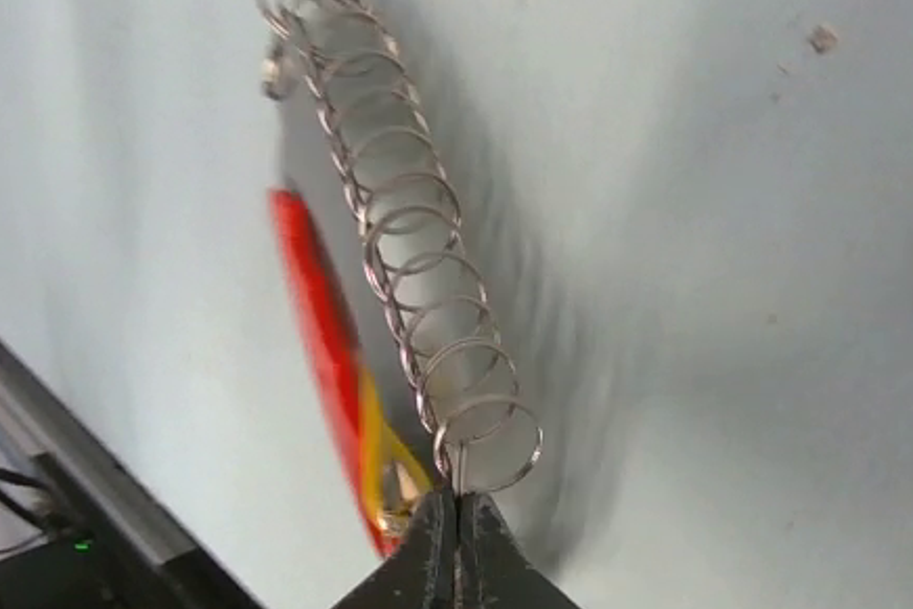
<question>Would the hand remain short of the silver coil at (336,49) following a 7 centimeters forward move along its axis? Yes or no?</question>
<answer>yes</answer>
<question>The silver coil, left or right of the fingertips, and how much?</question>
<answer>3.3 centimeters left</answer>
